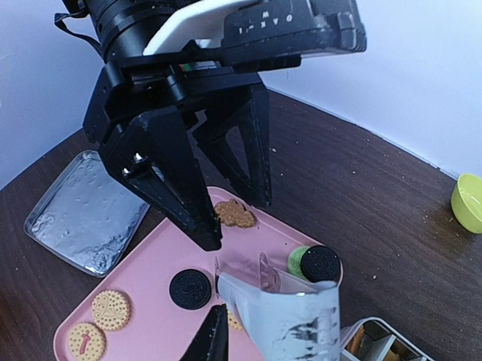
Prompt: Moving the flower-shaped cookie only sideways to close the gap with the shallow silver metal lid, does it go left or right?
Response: left

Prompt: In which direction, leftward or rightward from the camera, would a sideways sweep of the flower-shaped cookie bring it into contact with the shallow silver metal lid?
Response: leftward

